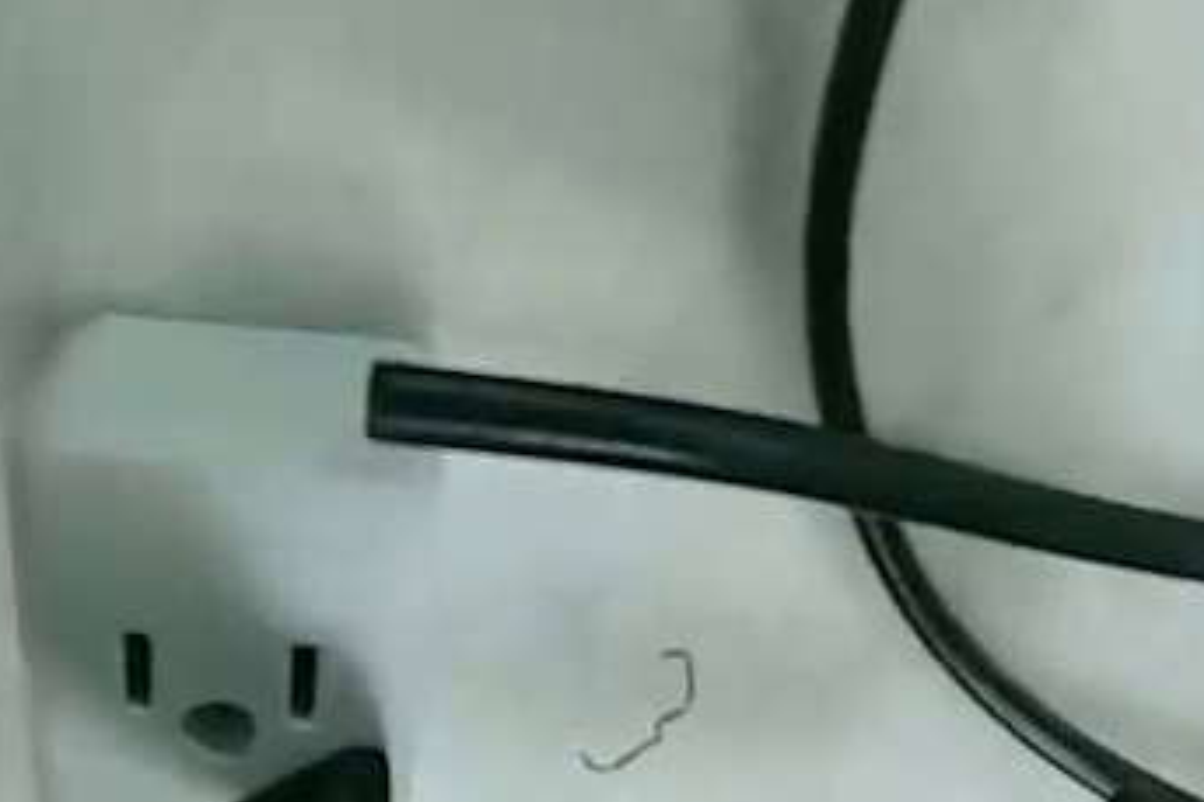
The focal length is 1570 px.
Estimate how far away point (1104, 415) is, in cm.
11.5
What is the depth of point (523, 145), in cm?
11.0
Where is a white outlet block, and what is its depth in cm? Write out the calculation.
Pixel: (222, 544)
Endpoints: (22, 611), (414, 611)
Apparent size = 414 - 22 = 392 px
Physical size ≈ 3.3 cm
Depth = focal length * physical size / apparent size = 1570 * 3.3 / 392 = 13.2 cm
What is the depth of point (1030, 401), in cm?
11.5
